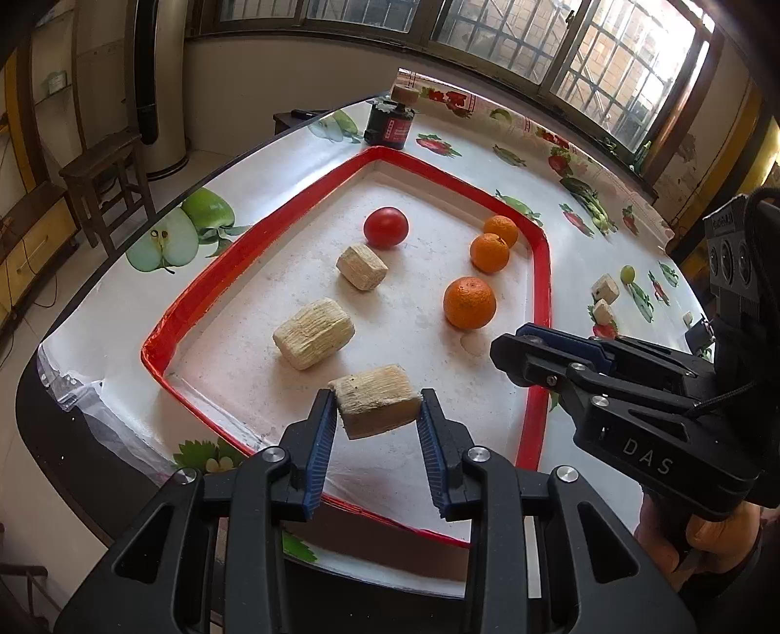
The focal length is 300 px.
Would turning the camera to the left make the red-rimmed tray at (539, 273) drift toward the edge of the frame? yes
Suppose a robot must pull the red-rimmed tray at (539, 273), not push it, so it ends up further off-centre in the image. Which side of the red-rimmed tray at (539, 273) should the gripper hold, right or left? right
